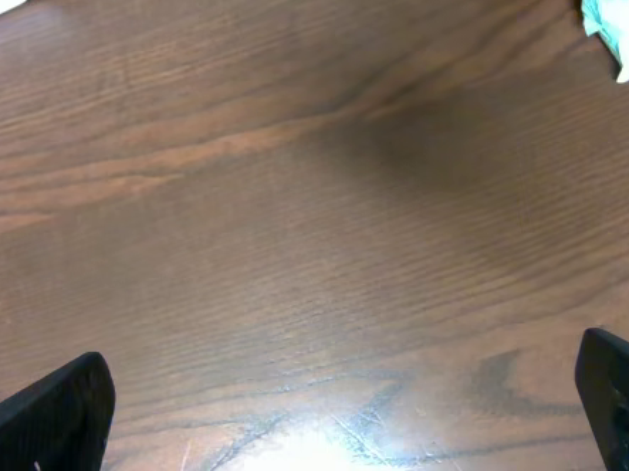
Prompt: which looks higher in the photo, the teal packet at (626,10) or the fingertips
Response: In the photo, the teal packet at (626,10) appears higher than the fingertips.

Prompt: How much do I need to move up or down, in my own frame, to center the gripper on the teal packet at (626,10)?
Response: Should be 2.7 inches up.

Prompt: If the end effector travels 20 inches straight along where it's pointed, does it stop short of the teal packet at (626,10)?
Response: no

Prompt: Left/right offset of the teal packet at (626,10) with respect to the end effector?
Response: 7.4 inches right, roughly.

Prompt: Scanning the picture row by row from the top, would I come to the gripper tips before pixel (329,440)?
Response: Yes.

